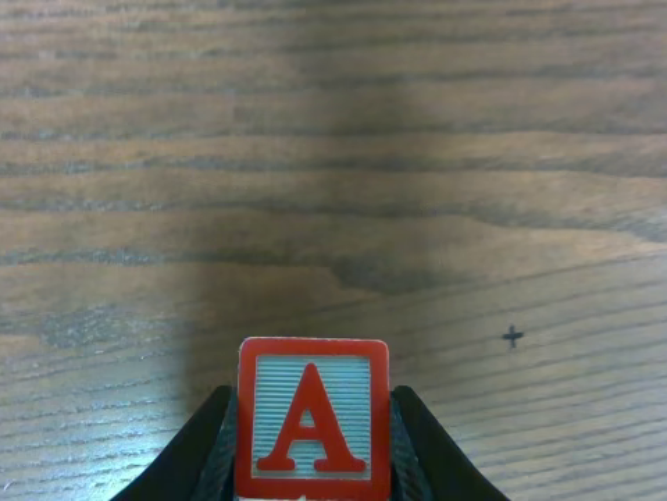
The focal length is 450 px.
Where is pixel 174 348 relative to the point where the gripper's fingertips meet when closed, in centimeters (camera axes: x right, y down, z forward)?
(-3.7, -0.7, 2.5)

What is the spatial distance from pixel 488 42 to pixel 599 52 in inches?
1.43

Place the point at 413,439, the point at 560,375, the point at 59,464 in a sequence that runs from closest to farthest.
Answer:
the point at 413,439 → the point at 59,464 → the point at 560,375

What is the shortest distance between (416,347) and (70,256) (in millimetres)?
98

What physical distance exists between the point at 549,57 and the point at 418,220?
0.067 m

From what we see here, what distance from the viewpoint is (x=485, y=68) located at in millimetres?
140

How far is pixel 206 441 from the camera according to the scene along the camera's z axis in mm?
69

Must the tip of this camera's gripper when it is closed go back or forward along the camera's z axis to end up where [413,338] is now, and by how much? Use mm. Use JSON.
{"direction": "forward", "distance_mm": 33}

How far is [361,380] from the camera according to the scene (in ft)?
0.295

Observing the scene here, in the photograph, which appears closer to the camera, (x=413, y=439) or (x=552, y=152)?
(x=413, y=439)

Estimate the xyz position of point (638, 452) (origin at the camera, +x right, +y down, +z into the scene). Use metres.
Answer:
(0.088, 0.058, 0.134)

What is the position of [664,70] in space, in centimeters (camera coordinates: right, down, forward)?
(10.5, -5.7, 14.8)

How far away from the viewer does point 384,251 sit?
0.426 feet

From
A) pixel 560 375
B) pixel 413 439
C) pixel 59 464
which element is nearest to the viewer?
pixel 413 439

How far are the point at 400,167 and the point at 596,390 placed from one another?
8.6cm

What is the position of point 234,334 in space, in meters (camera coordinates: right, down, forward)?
(-0.027, 0.023, 0.122)

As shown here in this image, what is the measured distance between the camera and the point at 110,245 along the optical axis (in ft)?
0.394

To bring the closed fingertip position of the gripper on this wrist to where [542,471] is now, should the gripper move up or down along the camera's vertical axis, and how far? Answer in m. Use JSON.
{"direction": "down", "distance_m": 0.028}

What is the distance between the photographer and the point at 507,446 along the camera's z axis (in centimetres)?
12.9

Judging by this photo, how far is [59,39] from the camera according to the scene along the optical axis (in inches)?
4.87

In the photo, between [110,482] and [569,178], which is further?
[569,178]

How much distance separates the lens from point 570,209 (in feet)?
0.454

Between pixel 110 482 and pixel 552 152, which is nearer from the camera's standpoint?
pixel 110 482

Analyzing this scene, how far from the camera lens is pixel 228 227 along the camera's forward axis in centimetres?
12.5

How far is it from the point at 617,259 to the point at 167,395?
0.446 feet

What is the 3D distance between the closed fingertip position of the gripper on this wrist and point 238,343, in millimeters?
35
